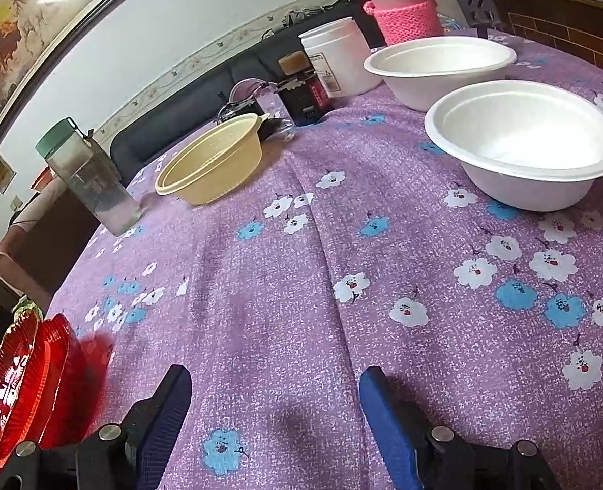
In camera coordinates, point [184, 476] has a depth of 4.6 inches.
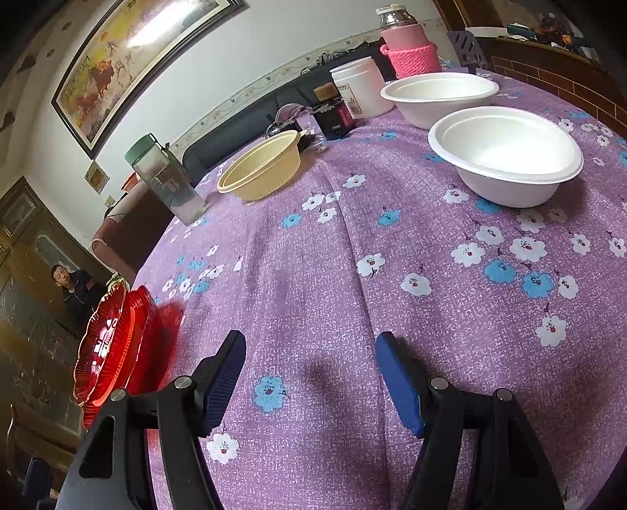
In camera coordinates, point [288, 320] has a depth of 6.7 inches.
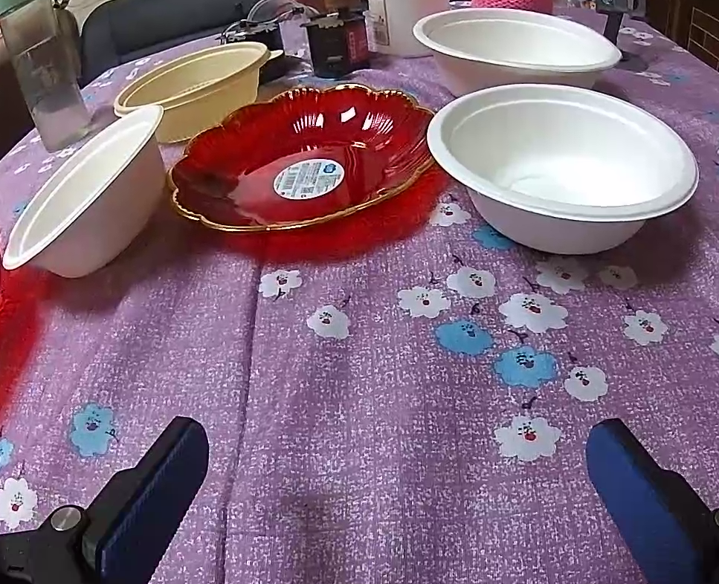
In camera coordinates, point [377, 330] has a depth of 7.4 inches.
